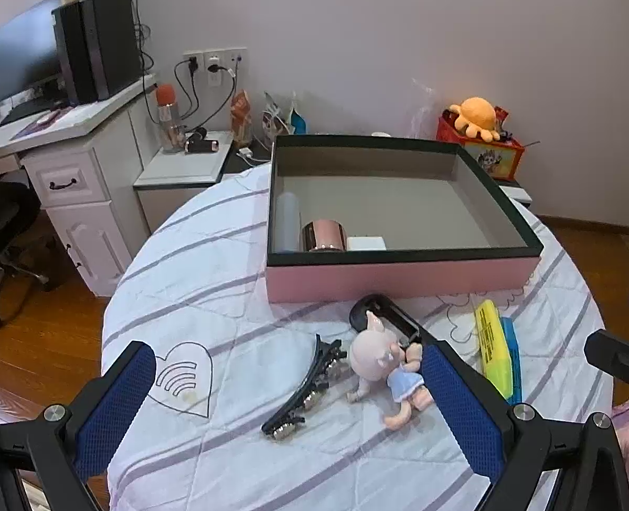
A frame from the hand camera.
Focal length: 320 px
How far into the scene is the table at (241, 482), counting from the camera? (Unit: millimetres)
170 millimetres
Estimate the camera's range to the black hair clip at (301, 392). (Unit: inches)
8 inches
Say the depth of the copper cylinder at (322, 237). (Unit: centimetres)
29 centimetres
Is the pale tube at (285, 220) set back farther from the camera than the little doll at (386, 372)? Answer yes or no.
Yes
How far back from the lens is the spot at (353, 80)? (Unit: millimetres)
1086 millimetres
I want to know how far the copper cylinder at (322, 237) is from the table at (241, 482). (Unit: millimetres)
209 millimetres
